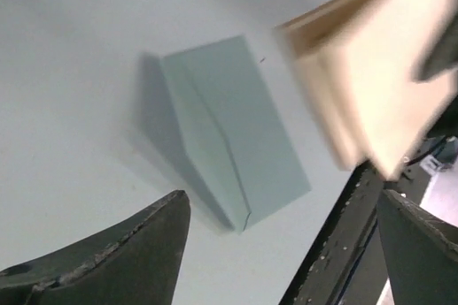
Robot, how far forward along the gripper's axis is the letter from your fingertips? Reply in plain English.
The fingertips would draw even with the letter after a forward move of 2.8 inches.
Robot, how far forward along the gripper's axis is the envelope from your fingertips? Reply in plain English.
The fingertips would draw even with the envelope after a forward move of 8.7 inches.
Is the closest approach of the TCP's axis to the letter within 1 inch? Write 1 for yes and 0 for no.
0
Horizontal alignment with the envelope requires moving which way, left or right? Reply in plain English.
Relative to the gripper, the envelope is on the left.
